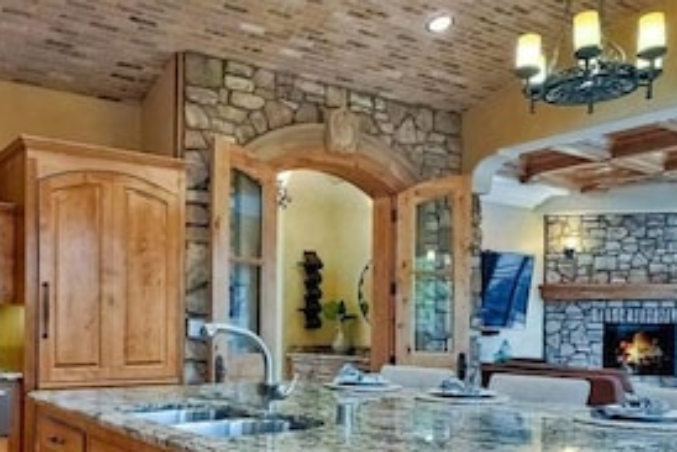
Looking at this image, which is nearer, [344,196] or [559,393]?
[559,393]

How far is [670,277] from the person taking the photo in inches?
391

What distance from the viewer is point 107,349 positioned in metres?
4.19

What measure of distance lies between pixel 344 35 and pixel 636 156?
3.93 meters

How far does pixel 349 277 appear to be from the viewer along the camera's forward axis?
9581mm

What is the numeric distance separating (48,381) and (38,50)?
2131mm

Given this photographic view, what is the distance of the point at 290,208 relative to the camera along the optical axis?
9220 millimetres

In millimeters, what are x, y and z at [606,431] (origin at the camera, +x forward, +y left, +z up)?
(2018, -736, -576)

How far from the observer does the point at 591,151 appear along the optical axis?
24.9 feet

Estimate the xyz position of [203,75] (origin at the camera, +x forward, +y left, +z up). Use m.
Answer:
(4.96, 0.93, 0.99)

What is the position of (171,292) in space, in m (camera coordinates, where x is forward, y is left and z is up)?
(4.52, 1.08, -0.44)

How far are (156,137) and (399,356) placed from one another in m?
2.69

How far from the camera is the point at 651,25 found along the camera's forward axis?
3.84 metres

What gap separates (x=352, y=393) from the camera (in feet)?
9.57

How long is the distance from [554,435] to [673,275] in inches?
348

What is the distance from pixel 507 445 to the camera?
1.76 metres

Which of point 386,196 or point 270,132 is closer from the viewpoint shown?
point 270,132

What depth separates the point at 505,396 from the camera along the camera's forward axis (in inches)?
118

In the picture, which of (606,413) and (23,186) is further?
(23,186)

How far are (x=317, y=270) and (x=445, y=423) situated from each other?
282 inches

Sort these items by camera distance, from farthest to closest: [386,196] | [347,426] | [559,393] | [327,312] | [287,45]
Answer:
[327,312], [386,196], [287,45], [559,393], [347,426]

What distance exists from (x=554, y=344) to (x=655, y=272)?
1.57 meters

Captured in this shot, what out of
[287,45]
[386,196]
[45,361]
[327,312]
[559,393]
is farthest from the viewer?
[327,312]
